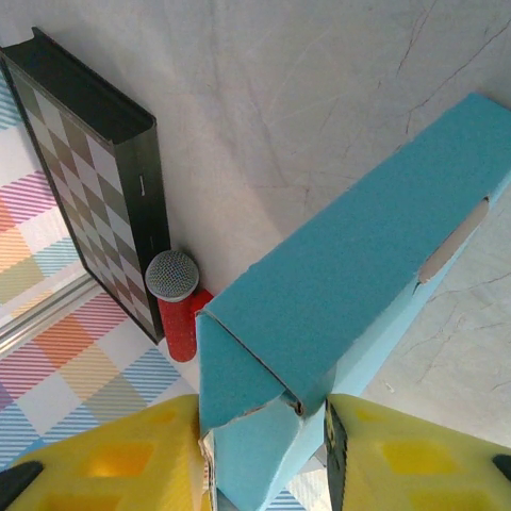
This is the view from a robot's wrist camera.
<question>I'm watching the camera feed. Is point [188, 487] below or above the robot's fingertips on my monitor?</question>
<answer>Below.</answer>
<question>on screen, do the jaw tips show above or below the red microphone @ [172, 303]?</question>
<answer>Below.</answer>
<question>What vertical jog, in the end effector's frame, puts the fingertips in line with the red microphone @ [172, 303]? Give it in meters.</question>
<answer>0.162 metres down.</answer>
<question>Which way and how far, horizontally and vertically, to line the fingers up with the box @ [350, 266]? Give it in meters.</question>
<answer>0.021 metres right, 0.025 metres up.</answer>
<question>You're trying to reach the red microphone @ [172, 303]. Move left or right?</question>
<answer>Left.</answer>
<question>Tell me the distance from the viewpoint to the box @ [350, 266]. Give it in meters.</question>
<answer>Roughly 0.102 metres.</answer>
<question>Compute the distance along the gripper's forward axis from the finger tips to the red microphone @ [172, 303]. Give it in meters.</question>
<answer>Roughly 0.298 metres.</answer>
